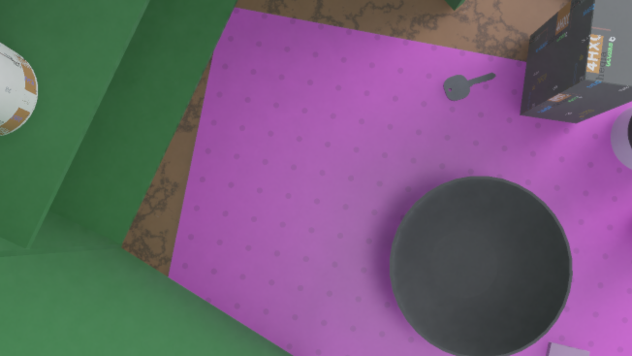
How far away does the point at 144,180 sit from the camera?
74.9cm

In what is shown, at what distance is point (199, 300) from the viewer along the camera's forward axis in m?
0.724

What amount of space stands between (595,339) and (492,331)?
0.414 feet

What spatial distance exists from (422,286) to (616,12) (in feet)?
1.086

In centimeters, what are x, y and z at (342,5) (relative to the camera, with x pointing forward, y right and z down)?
(78.0, 3.0, -19.6)

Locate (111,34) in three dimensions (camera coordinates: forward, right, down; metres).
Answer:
(0.500, -0.150, -0.105)

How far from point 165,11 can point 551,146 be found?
457 millimetres

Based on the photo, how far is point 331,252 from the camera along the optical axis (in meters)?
0.755

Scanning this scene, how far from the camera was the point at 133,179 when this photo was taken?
0.749m

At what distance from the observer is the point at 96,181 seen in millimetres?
748

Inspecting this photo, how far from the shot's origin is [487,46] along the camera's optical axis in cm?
77.9

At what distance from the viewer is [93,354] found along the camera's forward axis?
1.227 ft

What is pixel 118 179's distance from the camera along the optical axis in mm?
749
